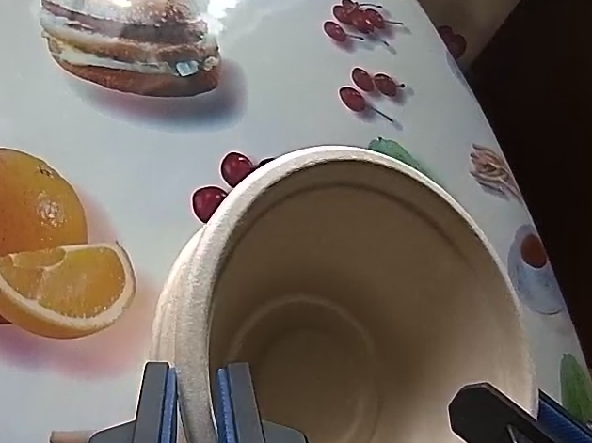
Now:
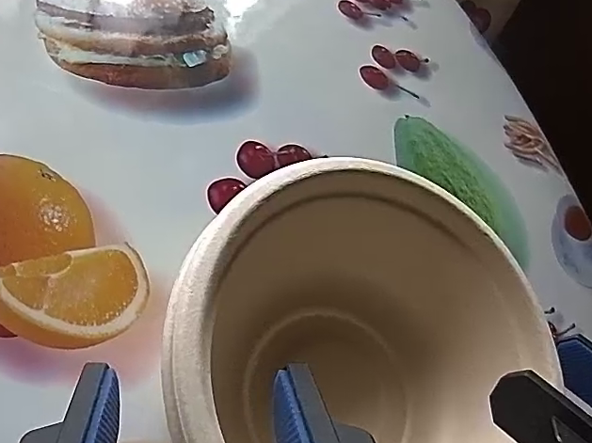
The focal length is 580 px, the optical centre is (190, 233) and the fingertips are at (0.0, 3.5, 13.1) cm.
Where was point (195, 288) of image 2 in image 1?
[200, 278]
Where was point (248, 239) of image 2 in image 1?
[251, 227]
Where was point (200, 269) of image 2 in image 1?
[205, 258]
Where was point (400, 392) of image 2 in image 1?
[378, 387]
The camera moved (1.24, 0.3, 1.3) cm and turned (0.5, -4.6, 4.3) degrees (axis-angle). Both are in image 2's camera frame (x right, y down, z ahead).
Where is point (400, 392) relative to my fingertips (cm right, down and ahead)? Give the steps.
Same point in image 1: (378, 387)
Lens distortion: too large to triangulate
Depth ~ 18.3 cm
Right of the camera ~ 7.1 cm
Down from the camera ~ 5.4 cm
Offset = (right, down, depth) - fingertips = (7.1, 5.4, 18.3) - (0.0, 3.5, 13.1) = (7.1, 1.9, 5.2) cm
Would the fingertips close on that exact spot? no
